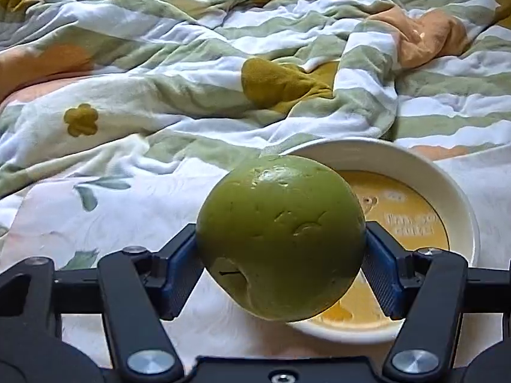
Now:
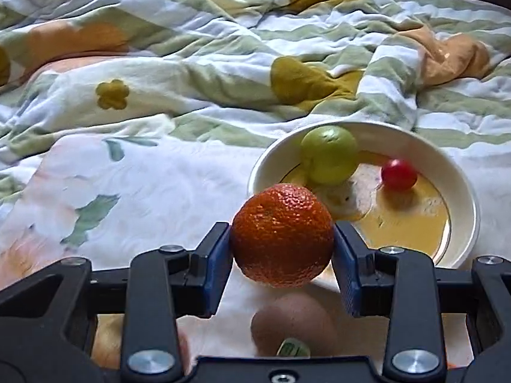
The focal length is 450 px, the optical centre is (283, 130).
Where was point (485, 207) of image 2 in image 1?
[482, 216]
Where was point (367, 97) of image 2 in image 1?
[344, 93]
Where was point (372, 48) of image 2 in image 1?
[344, 36]
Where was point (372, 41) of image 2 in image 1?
[343, 28]
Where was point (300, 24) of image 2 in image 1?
[267, 18]
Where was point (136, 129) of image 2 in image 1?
[110, 154]
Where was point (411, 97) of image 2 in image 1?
[390, 85]
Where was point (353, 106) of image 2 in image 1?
[331, 105]
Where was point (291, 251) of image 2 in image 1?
moved
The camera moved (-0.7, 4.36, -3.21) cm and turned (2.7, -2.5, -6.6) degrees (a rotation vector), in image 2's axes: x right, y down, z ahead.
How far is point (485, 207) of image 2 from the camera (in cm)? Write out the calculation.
In image 1: (482, 216)
Lens distortion: too large to triangulate
Depth by eye ~ 40.0 cm
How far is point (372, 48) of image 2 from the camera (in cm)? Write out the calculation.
In image 1: (344, 36)
Lens distortion: small
Corrected for the turn = (344, 36) rotated by (-2.7, 2.5, 6.6) degrees = (373, 66)
Shift in y = 66 - 48 = 18 px
Pixels from centre = 66 - 130 = -64 px
Depth = (focal length * move down - pixels from centre * move ahead) / shift = (450 * 4.36 - (-64) * (-3.21)) / 18 = (1962 - 205.44) / 18 = 1756.56 / 18 = 97.6 cm
